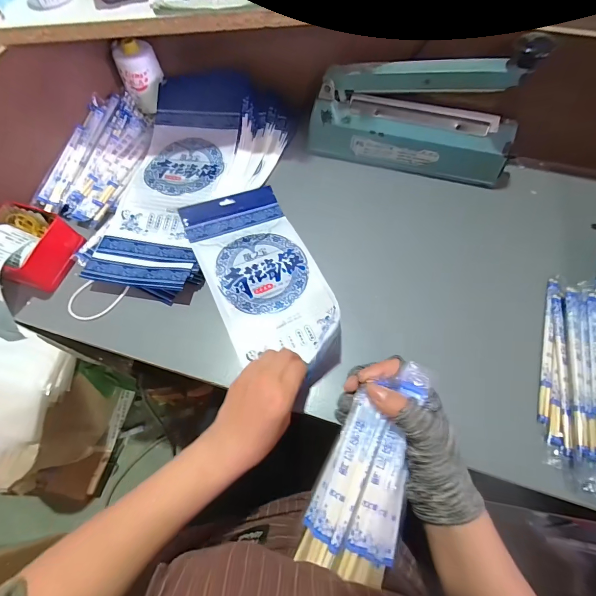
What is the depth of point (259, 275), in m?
0.456
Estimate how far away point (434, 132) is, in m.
0.460
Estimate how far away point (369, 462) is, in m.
0.283
